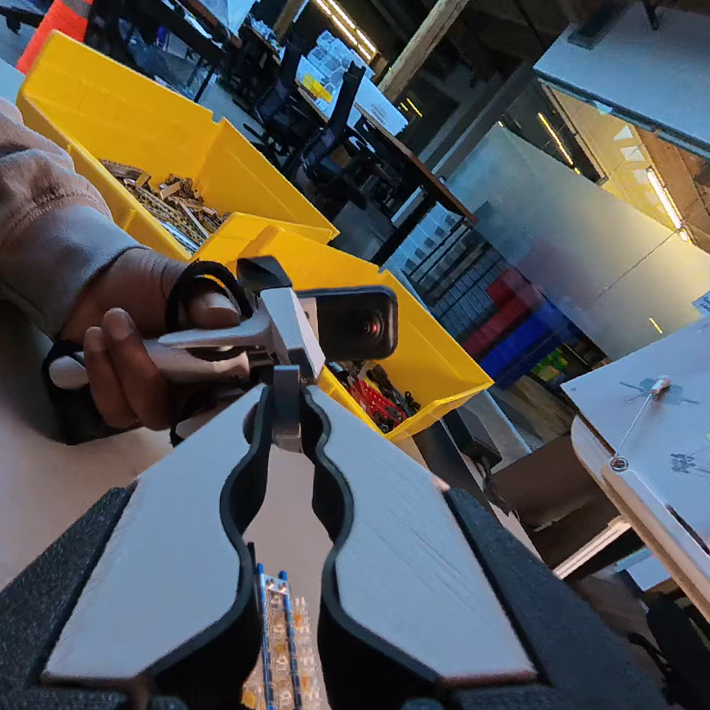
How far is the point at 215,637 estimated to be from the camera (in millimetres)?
60

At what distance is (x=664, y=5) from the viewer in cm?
522.3

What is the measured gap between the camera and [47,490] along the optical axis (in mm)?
214

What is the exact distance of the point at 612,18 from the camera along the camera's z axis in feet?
18.27

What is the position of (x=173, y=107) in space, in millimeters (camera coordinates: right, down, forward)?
(-208, -262, 582)

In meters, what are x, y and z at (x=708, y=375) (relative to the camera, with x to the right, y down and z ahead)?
(0.272, 0.025, 0.433)

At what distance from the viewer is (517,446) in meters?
4.17

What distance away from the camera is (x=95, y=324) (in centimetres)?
25.3

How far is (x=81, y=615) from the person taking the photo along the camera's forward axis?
6.1cm

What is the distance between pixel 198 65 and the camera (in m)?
2.65

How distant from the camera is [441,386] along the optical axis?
2.225ft
